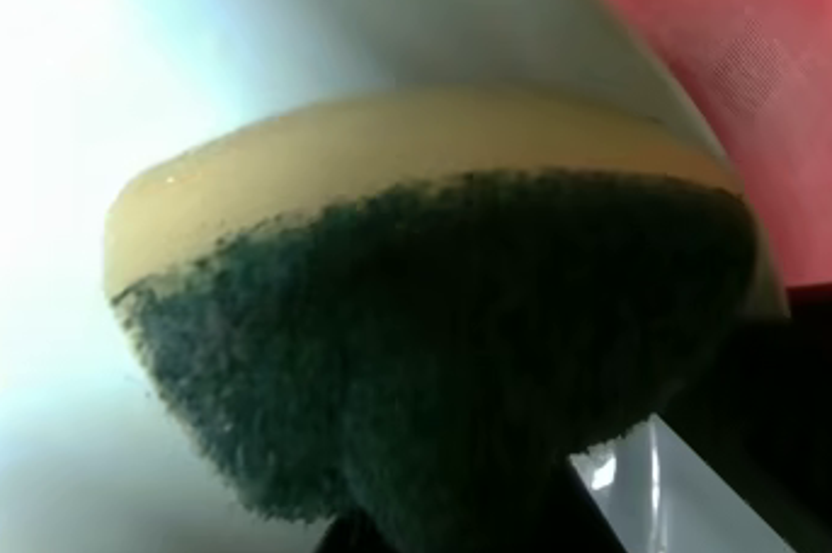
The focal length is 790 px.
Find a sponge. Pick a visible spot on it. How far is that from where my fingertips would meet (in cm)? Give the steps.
Where the fingertips would meet: at (466, 484), depth ≈ 9.5 cm
Sponge: at (432, 272), depth ≈ 6.3 cm
Ahead = object depth - fingertip depth = 6.3 - 9.5 = -3.2 cm
Right of the fingertips ≈ -0.2 cm
Down from the fingertips ≈ -2.8 cm
Distance = sqrt(ahead^2 + right^2 + down^2) = sqrt((-3.2)^2 + (-0.2)^2 + (-2.8)^2) = 4.3 cm
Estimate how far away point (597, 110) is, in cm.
7.9
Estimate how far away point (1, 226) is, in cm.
7.1
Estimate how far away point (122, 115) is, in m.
0.072
